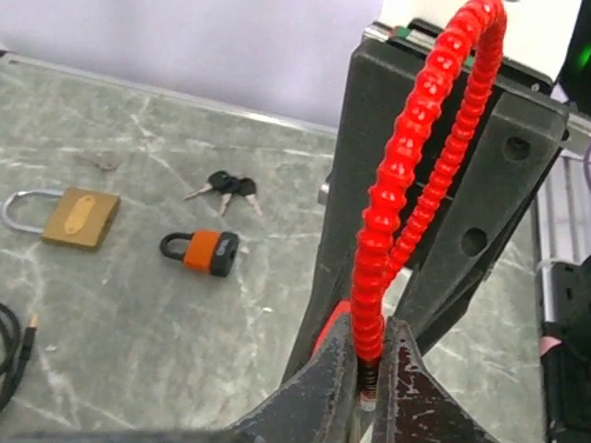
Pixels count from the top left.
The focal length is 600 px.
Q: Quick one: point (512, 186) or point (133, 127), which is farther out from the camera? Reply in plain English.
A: point (133, 127)
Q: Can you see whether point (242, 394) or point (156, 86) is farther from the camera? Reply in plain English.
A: That would be point (156, 86).
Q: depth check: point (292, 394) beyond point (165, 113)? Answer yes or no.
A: No
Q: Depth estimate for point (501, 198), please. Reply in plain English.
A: Point (501, 198) sits about 17.4 centimetres away.
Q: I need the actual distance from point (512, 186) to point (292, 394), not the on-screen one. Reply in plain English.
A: They're about 10.9 centimetres apart.
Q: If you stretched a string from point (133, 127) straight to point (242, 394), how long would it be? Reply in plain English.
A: Best guess: 35.4 centimetres.
